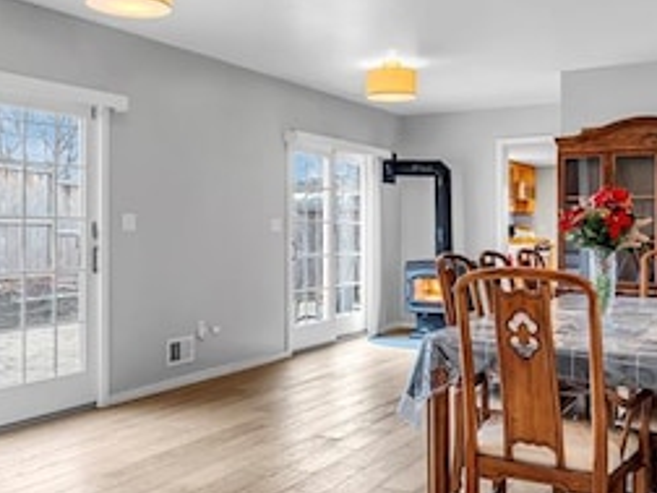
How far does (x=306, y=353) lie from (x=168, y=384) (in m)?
1.83

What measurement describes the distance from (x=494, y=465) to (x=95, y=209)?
10.2 ft

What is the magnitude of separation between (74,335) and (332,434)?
1.67 meters

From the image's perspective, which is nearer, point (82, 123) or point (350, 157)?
point (82, 123)

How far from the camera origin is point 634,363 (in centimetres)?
255

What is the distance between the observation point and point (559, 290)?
3.40 metres

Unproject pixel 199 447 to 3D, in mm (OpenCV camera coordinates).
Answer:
(-663, 1010, 3950)

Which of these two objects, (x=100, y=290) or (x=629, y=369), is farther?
(x=100, y=290)

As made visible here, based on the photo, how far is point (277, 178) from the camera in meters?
6.57

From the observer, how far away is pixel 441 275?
11.7 feet

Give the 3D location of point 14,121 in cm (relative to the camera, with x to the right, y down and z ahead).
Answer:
(-177, -70, 425)

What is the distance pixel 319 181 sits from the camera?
745cm

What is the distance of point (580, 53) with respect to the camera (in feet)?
18.9

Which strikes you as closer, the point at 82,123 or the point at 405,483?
the point at 405,483

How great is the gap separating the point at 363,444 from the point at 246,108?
3.06 metres

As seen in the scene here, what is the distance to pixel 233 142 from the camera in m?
5.99

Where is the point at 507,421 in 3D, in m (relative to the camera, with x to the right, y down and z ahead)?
(0.55, 0.54, 2.53)

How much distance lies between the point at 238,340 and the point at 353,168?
8.89 feet

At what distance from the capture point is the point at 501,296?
240 centimetres

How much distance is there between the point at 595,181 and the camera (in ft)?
19.9

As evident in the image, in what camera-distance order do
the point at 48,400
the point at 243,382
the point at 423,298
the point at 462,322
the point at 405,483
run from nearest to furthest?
the point at 462,322 → the point at 405,483 → the point at 48,400 → the point at 243,382 → the point at 423,298

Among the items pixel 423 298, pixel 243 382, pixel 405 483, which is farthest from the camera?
pixel 423 298

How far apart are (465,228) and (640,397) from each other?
5.61 m
